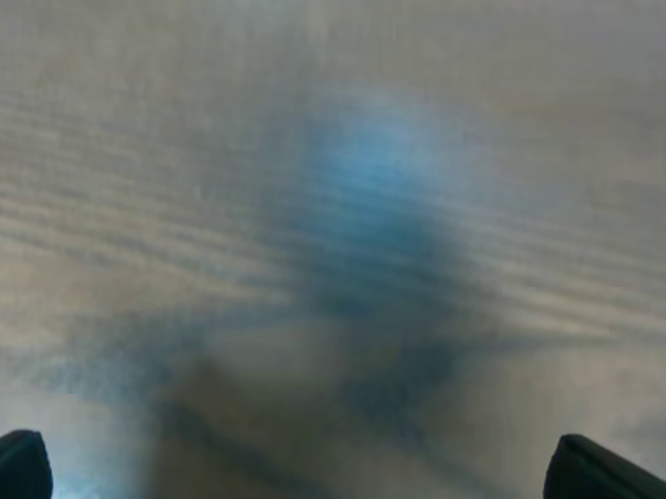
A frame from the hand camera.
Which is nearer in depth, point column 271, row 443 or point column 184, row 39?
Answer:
point column 271, row 443
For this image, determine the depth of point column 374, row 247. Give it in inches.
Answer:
8.3
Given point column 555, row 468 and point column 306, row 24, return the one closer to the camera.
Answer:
point column 555, row 468
